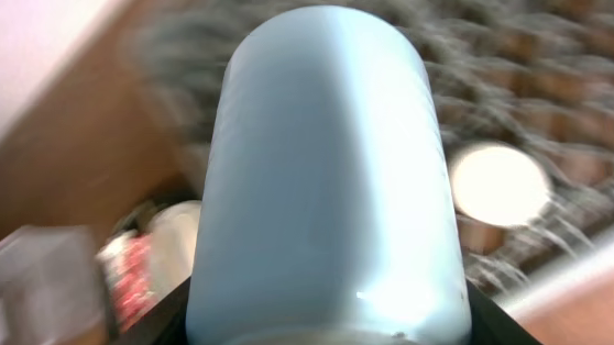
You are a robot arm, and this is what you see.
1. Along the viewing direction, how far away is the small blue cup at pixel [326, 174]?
I'd say 76 millimeters.
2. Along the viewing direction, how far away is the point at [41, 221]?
I'd say 703 millimeters.
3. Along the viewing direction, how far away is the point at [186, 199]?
I'd say 522 millimeters.
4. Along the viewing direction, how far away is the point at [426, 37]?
I'd say 368 millimeters.
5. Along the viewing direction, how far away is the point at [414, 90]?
I'd say 98 millimeters.
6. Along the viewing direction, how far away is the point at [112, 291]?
I'd say 573 millimeters.
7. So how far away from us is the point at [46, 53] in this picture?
Around 639 millimeters.
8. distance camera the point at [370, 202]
Roughly 75 millimeters from the viewpoint.
